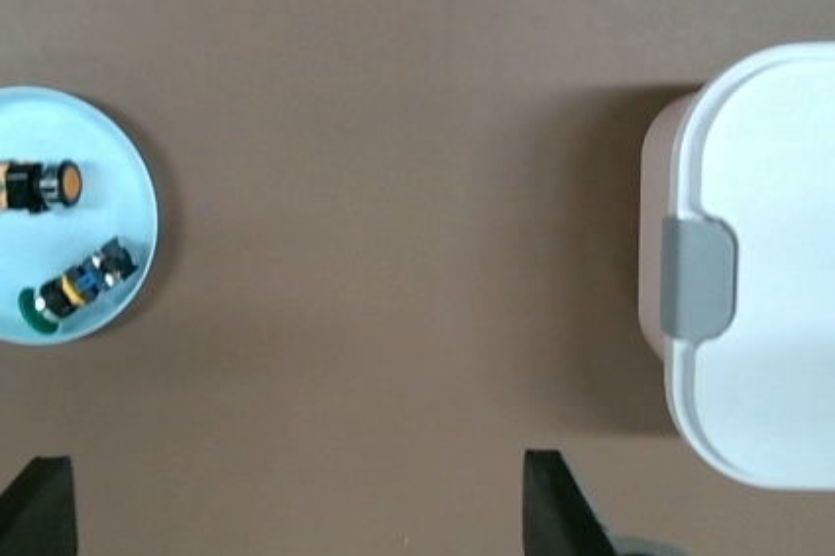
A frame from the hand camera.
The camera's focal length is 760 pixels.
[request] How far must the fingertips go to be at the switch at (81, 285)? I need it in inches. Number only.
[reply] 15.8
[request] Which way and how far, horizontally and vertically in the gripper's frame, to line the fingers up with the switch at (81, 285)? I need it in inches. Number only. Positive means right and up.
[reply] [-7.0, -1.7]
